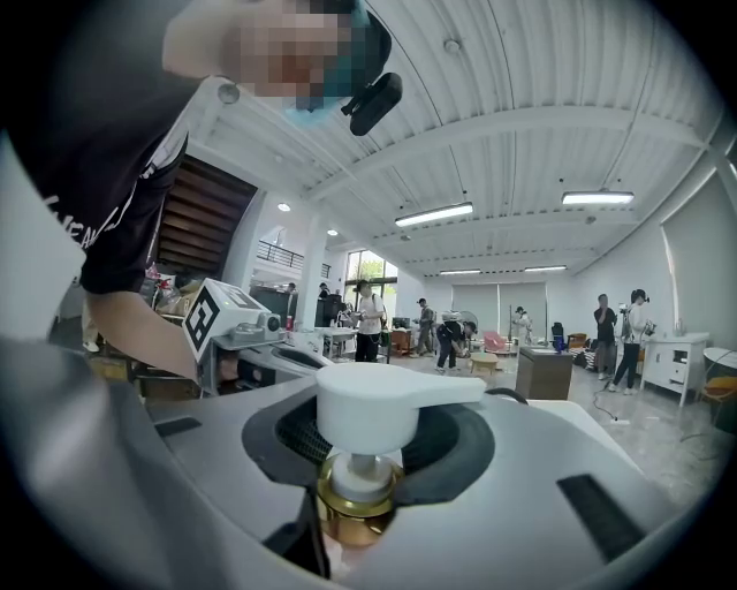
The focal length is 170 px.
Identify the one closer to the camera: the surface at (x=309, y=324) or the surface at (x=296, y=265).

The surface at (x=309, y=324)

Order the surface at (x=388, y=159) and the surface at (x=463, y=252) by distance to the camera: which is closest?

The surface at (x=388, y=159)

dist the surface at (x=411, y=331) to the surface at (x=388, y=159) in feet?

14.1 feet

Say whether the surface at (x=442, y=271) is located less than 28 feet from the camera that shot this.

Yep

Is distance camera to the surface at (x=483, y=284) smaller than 34 feet?

Yep

In this picture, how far from the camera is the surface at (x=411, y=331) in feet?

16.0 feet

